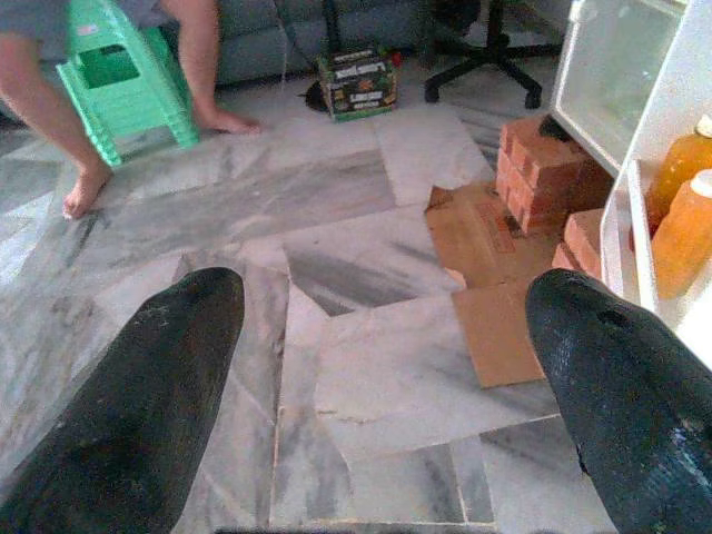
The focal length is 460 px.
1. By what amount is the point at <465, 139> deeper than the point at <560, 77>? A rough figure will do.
42cm.
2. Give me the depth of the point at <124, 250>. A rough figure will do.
121cm.
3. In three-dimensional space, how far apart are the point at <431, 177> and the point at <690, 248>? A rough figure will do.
82cm.
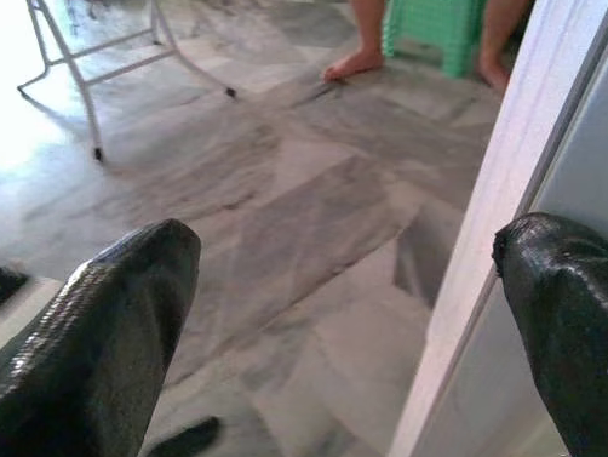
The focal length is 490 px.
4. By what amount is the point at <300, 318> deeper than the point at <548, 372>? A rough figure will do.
98cm.
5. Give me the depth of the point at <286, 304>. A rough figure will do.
108cm.
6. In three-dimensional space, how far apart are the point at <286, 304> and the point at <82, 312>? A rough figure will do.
103cm.
